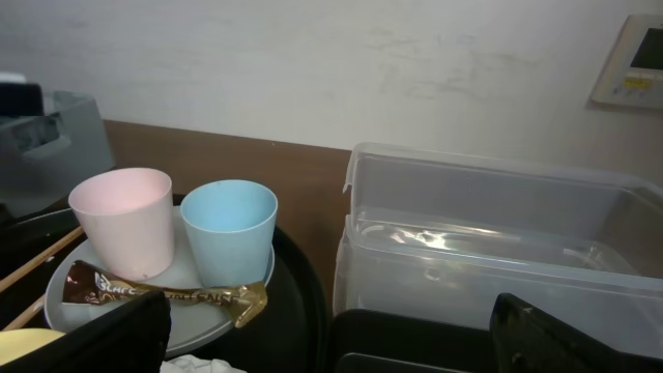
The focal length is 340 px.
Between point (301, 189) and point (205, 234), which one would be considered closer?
point (205, 234)

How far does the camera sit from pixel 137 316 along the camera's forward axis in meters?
0.080

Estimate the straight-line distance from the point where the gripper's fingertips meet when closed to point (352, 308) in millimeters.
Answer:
185

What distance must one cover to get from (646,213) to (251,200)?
41.2cm

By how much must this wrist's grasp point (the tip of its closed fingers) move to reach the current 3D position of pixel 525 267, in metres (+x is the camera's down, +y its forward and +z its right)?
(0.020, 0.126, 0.131)

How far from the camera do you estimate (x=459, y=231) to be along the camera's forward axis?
1.391 ft

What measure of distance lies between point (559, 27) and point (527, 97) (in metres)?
0.107

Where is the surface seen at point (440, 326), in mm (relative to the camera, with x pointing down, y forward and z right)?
(106, 250, 84)

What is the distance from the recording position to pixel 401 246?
0.228 metres

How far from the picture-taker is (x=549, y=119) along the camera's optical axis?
56.1 cm

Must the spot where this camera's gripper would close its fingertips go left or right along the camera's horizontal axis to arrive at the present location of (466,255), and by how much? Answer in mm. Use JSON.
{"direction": "right", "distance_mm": 91}

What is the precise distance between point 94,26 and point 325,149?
18.05 inches

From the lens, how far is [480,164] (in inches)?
15.25

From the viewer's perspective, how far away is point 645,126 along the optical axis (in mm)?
546

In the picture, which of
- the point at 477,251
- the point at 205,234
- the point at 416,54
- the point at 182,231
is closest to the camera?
the point at 205,234

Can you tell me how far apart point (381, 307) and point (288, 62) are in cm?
44.7

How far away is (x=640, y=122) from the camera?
0.545 meters

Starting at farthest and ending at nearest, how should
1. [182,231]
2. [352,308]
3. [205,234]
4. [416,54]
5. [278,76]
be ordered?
[278,76]
[416,54]
[182,231]
[352,308]
[205,234]

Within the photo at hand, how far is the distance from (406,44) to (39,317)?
55.5 centimetres

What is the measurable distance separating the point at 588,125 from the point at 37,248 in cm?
78.0

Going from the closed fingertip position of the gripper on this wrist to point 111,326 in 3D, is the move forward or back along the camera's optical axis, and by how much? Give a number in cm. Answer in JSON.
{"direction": "back", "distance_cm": 2.4}

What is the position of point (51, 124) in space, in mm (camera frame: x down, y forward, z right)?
(-74, 407, -339)

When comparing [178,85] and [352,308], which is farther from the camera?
[178,85]

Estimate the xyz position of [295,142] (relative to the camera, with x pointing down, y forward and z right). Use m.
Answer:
(-0.082, 0.639, -0.062)

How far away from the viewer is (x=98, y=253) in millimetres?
283

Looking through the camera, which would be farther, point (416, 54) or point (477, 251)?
point (416, 54)

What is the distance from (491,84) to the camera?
0.546 metres
